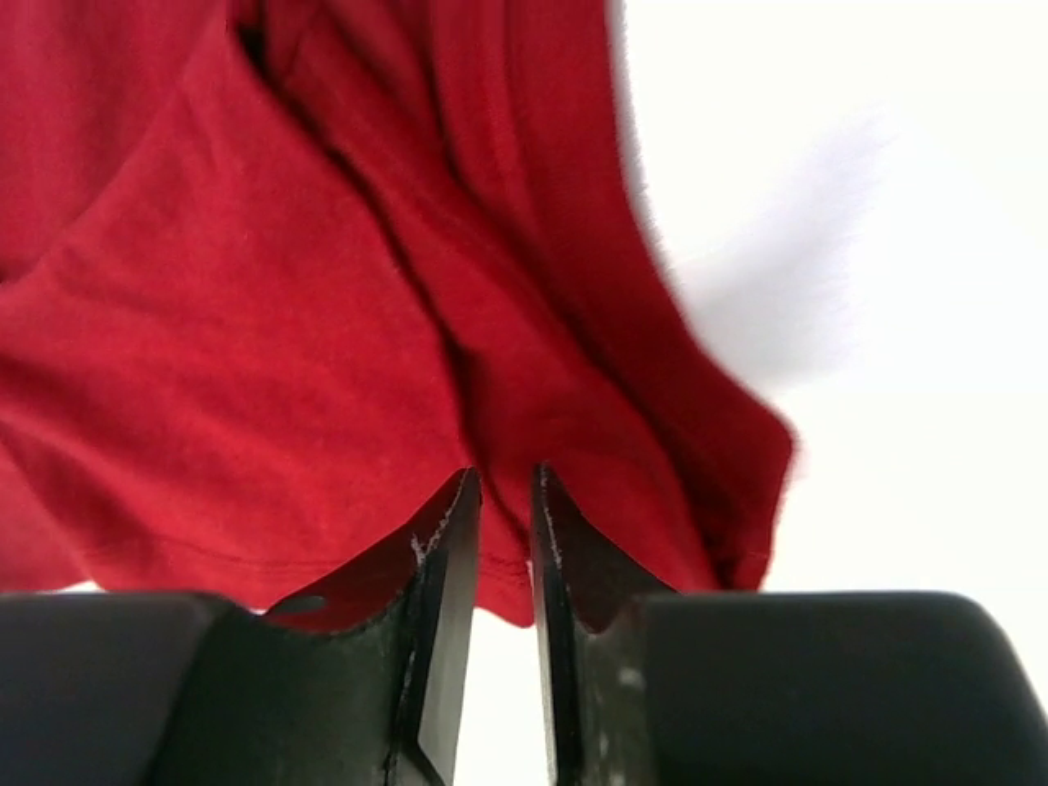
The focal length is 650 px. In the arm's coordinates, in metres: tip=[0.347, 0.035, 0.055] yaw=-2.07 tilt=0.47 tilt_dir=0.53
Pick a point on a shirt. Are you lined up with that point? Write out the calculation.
Shirt: pixel (244, 329)
Spot straight below the gripper: (533, 437)
Error right in the image ≈ -0.080 m
Error up in the image ≈ 0.018 m
Image right, in the arm's axes = (cos(yaw), sin(yaw)) = (cos(-2.07), sin(-2.07)) = (-0.479, -0.878)
Image up, in the arm's axes = (-sin(yaw), cos(yaw)) = (0.878, -0.479)
Move = error right · image right + error up · image up = -0.080 · (-0.479, -0.878) + 0.018 · (0.878, -0.479) = (0.054, 0.062) m
New position = tip + move = (0.347, 0.035) + (0.054, 0.062) = (0.401, 0.097) m
Distance to move = √(0.054² + 0.062²) = 0.082 m
Lined up (within 0.02 m)? 0.082 ≥ 0.02, so no
